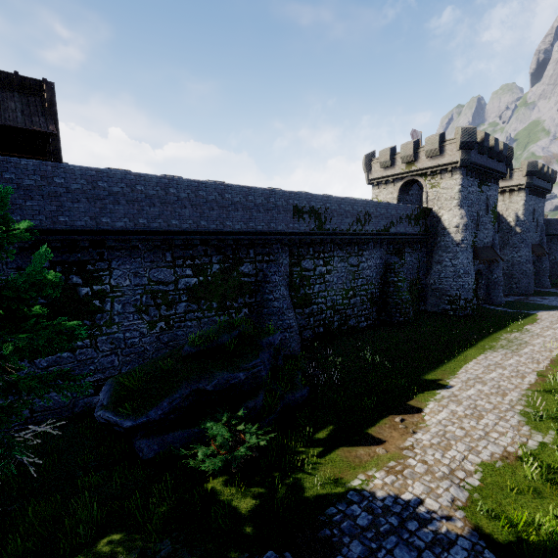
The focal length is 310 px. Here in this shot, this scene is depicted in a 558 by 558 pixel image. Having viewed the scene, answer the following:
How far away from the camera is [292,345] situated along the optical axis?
19.0 meters

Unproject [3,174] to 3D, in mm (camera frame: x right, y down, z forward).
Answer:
(-9967, -3767, 11443)

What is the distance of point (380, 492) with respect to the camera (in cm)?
837

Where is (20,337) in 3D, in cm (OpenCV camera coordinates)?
(-496, 112, 599)

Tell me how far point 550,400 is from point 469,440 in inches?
209

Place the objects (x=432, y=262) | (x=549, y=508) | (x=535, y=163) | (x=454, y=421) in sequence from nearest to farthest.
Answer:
(x=549, y=508) < (x=454, y=421) < (x=432, y=262) < (x=535, y=163)

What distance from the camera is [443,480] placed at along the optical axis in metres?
8.84

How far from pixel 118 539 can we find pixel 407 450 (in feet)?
27.8

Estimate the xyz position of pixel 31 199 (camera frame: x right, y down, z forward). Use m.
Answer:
(-9.38, -3.02, 11.98)

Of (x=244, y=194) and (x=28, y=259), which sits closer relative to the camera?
(x=28, y=259)

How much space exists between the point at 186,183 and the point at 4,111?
7.00 meters

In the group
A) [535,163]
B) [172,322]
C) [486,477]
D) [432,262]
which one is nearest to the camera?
[486,477]

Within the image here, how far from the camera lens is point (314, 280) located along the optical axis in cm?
2242

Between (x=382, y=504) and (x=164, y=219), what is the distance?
1388 centimetres

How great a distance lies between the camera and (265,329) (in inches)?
613

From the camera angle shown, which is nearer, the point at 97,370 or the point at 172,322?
the point at 97,370

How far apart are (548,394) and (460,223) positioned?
19390 millimetres

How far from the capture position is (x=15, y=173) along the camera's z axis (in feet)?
38.2

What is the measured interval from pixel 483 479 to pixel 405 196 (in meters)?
31.1

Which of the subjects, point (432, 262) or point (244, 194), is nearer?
point (244, 194)

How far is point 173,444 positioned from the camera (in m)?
10.0

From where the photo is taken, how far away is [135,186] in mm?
14208

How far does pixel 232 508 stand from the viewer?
7914 mm
